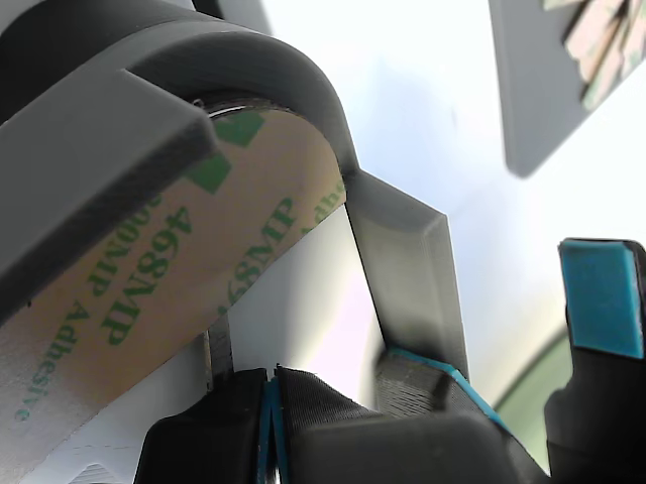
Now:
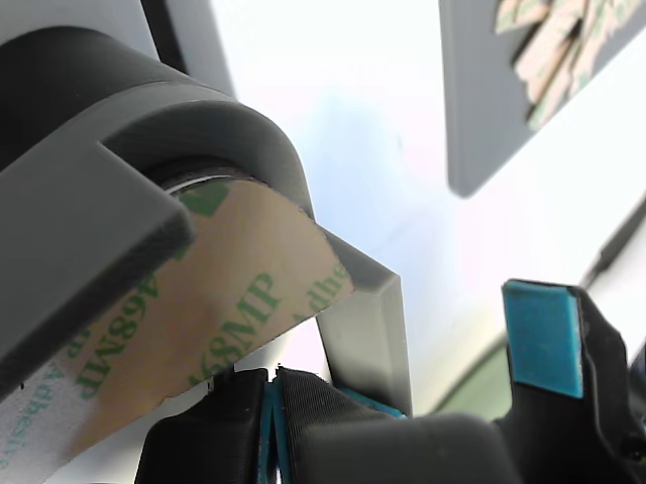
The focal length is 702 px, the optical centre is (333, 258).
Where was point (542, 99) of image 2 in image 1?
[595, 78]
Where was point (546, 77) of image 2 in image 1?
[597, 56]
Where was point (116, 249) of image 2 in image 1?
[135, 158]
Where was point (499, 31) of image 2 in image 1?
[547, 7]
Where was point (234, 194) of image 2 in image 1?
[269, 123]
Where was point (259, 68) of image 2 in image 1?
[306, 40]
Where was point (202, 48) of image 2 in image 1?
[246, 20]
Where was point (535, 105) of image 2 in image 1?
[588, 84]
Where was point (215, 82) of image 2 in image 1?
hidden
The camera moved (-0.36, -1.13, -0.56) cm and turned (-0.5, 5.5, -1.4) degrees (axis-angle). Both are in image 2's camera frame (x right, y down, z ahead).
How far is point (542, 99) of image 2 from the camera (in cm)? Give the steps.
In image 1: (595, 78)
Lens distortion: too large to triangulate
Estimated depth ≈ 39.1 cm
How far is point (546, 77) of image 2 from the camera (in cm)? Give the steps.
In image 1: (597, 56)
Lens distortion: too large to triangulate
Estimated depth ≈ 38.0 cm
